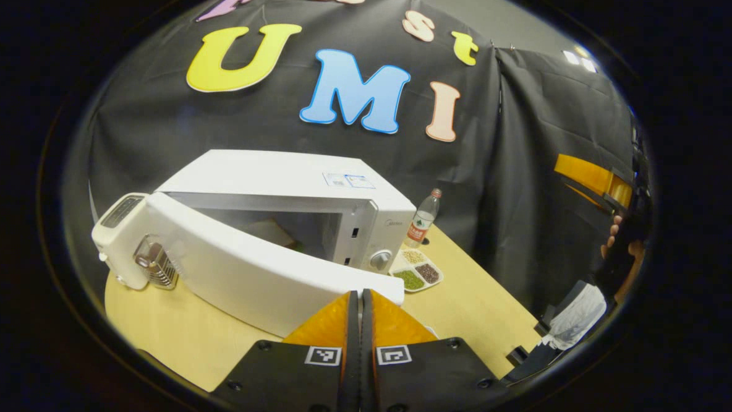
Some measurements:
Query: How far away from the viewer does the spot at pixel (510, 232) sit, in inches? Reply in plain English.
Result: Around 32.0 inches.
Query: I want to know how far the white microwave at (282, 175) is from the camera. Measure in inches. Reply in plain English.
Result: About 12.7 inches.
Query: Which sits in front relative to the camera, the spot at pixel (398, 346) or the spot at pixel (190, 221)? Reply in plain English.
Result: The spot at pixel (398, 346) is the nearer one.
Query: Give me the depth of the spot at pixel (473, 142). Measure in inches. Reply in plain English.
Result: I'd estimate 33.0 inches.
